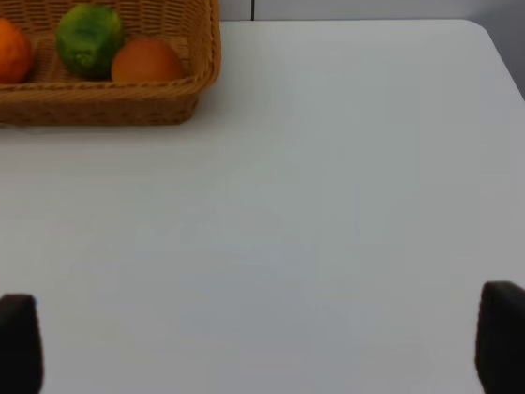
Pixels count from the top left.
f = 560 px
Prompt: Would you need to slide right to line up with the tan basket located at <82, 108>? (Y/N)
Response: N

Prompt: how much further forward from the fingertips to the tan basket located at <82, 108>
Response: ~405 millimeters

